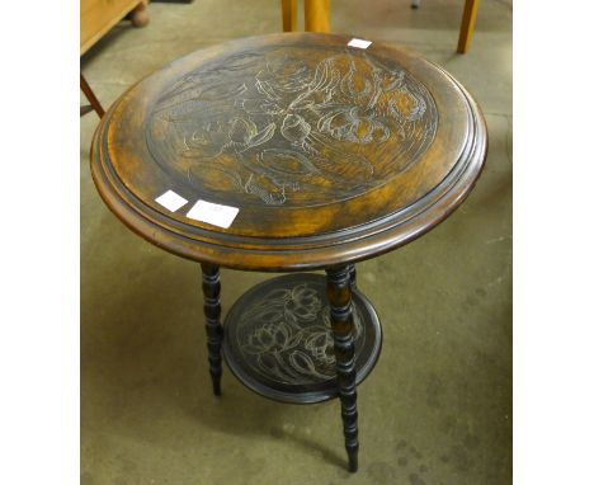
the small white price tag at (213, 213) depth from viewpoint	104.4 cm.
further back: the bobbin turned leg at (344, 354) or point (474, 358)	Point (474, 358).
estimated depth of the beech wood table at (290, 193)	106.7 cm.
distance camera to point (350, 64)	130.5 cm.
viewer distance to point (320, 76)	128.1 cm.
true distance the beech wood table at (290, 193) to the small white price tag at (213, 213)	10.2 cm.
